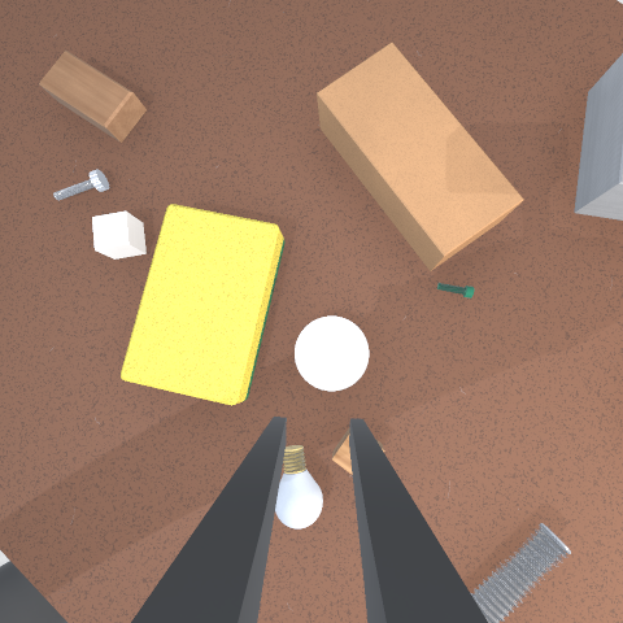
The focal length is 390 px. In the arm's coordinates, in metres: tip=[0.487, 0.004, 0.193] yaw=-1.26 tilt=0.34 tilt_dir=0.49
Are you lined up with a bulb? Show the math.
Bulb: at (297, 492)
Going straight down, the gripper lands at: (329, 401)
Offset right in the image ≈ -0.017 m
Offset up in the image ≈ -0.049 m
Image right, in the arm's axes = (cos(yaw), sin(yaw)) = (cos(-1.26), sin(-1.26)) = (0.306, -0.952)
Image up, in the arm's axes = (-sin(yaw), cos(yaw)) = (0.952, 0.306)
Move = offset right × image right + offset up × image up = -0.017 × (0.306, -0.952) + (-0.049) × (0.952, 0.306) = (-0.052, 0.001) m
Goal = tip + move = (0.487, 0.004) + (-0.052, 0.001) = (0.435, 0.005) m
Length of the move = √((-0.052)² + 0.001²) = 0.052 m
Lined up (within 0.02 m)? 0.052 ≥ 0.02, so no
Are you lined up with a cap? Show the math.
Cap: at (331, 353)
Going straight down, the gripper lands at: (329, 401)
Offset right in the image ≈ 0.001 m
Offset up in the image ≈ 0.031 m
Image right, in the arm's axes = (cos(yaw), sin(yaw)) = (cos(-1.26), sin(-1.26)) = (0.306, -0.952)
Image up, in the arm's axes = (-sin(yaw), cos(yaw)) = (0.952, 0.306)
Move = offset right × image right + offset up × image up = 0.001 × (0.306, -0.952) + 0.031 × (0.952, 0.306) = (0.030, 0.009) m
Goal = tip + move = (0.487, 0.004) + (0.030, 0.009) = (0.517, 0.013) m
Length of the move = √(0.030² + 0.009²) = 0.031 m
Lined up (within 0.02 m)? 0.031 ≥ 0.02, so no
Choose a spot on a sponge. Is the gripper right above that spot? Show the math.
Sponge: at (205, 305)
Going straight down, the gripper lands at: (329, 401)
Offset right in the image ≈ -0.077 m
Offset up in the image ≈ 0.058 m
Image right, in the arm's axes = (cos(yaw), sin(yaw)) = (cos(-1.26), sin(-1.26)) = (0.306, -0.952)
Image up, in the arm's axes = (-sin(yaw), cos(yaw)) = (0.952, 0.306)
Move = offset right × image right + offset up × image up = -0.077 × (0.306, -0.952) + 0.058 × (0.952, 0.306) = (0.032, 0.091) m
Goal = tip + move = (0.487, 0.004) + (0.032, 0.091) = (0.519, 0.095) m
Length of the move = √(0.032² + 0.091²) = 0.096 m
Lined up (within 0.02 m)? 0.096 ≥ 0.02, so no
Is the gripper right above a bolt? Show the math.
Bolt: at (457, 290)
Going straight down, the gripper lands at: (329, 401)
Offset right in the image ≈ 0.082 m
Offset up in the image ≈ 0.075 m
Image right, in the arm's axes = (cos(yaw), sin(yaw)) = (cos(-1.26), sin(-1.26)) = (0.306, -0.952)
Image up, in the arm's axes = (-sin(yaw), cos(yaw)) = (0.952, 0.306)
Move = offset right × image right + offset up × image up = 0.082 × (0.306, -0.952) + 0.075 × (0.952, 0.306) = (0.096, -0.055) m
Goal = tip + move = (0.487, 0.004) + (0.096, -0.055) = (0.583, -0.051) m
Length of the move = √(0.096² + (-0.055)²) = 0.111 m
Lined up (within 0.02 m)? 0.111 ≥ 0.02, so no
